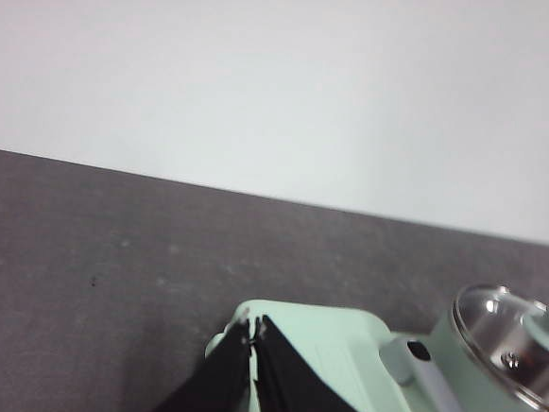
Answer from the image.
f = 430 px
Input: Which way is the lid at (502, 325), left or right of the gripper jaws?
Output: Right.
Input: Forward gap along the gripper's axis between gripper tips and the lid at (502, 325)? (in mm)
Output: 256 mm.
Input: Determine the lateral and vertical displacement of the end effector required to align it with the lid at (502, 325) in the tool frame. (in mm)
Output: Right by 241 mm, down by 167 mm.
